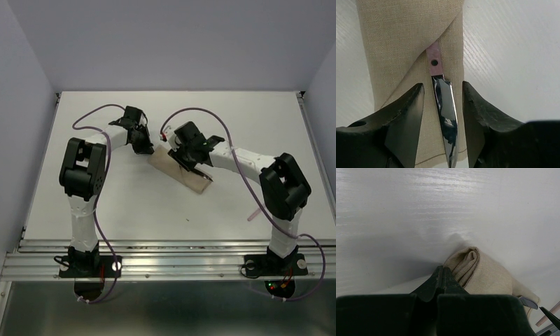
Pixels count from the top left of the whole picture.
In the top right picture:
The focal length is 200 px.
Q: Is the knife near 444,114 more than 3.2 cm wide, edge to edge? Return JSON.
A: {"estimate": false}
